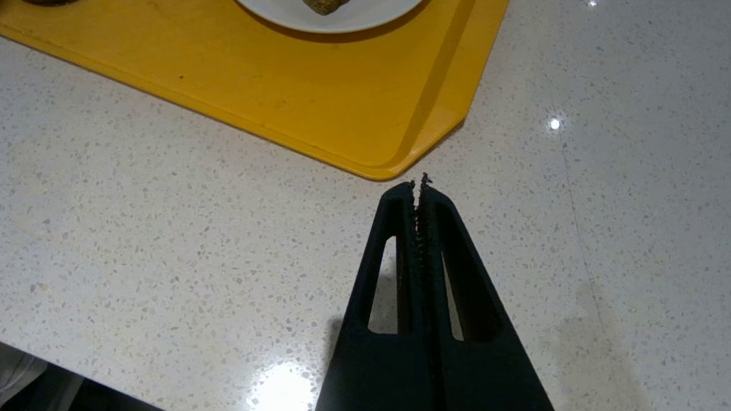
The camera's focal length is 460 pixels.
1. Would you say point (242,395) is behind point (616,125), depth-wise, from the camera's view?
No.
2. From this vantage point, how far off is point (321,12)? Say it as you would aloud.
Fourteen inches.
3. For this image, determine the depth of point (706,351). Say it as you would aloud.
Twelve inches.
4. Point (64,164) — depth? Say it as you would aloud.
Thirteen inches.
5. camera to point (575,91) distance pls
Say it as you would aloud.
Fourteen inches.
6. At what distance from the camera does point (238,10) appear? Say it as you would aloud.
Fifteen inches.
